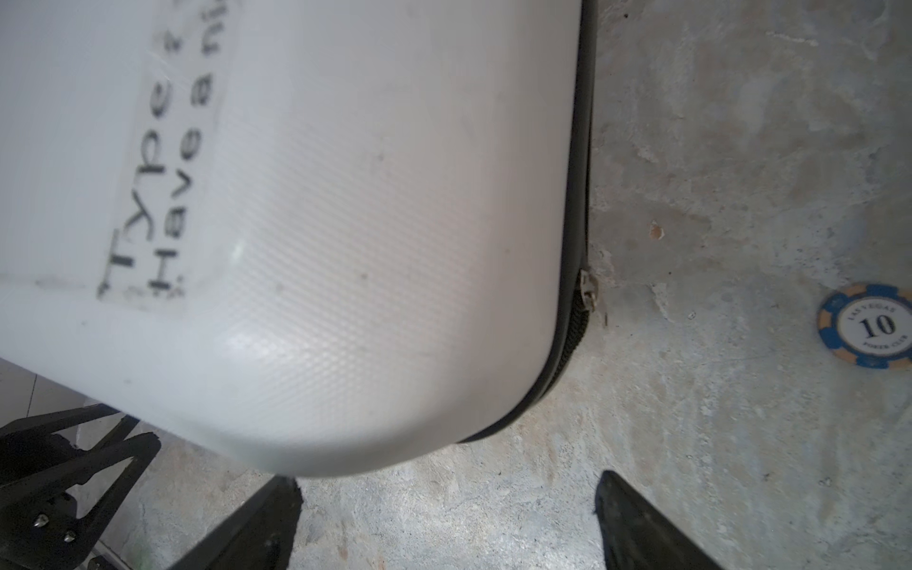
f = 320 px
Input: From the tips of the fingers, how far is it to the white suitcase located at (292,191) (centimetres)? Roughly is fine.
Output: 8 cm
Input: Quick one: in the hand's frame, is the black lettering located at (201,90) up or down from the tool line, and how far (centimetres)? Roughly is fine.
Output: 9 cm up
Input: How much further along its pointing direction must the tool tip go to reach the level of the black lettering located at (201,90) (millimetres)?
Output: 12 mm
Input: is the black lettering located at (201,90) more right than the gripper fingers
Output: no
